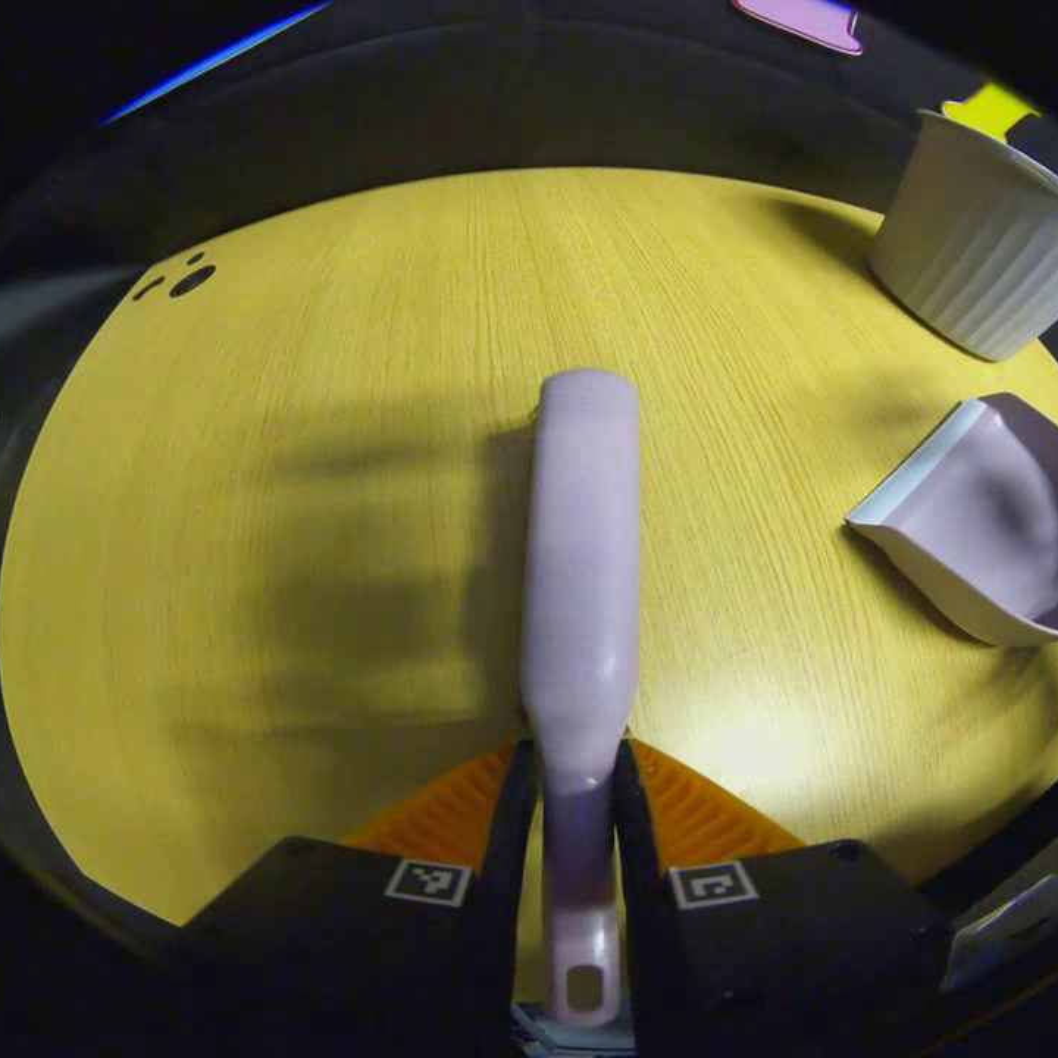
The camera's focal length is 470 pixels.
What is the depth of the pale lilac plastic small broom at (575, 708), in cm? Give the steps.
Physical size ≈ 2.6 cm
Edge pixels: (523, 708), (631, 710)
Size in pixels = √((631 − 523)² + (710 − 708)²) = 108 px
Depth = focal length × physical size ÷ size in pixels = 470 × 2.6 ÷ 108 = 11.3 cm
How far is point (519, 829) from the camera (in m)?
0.09
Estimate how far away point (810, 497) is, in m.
0.20
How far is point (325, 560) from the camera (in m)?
0.18
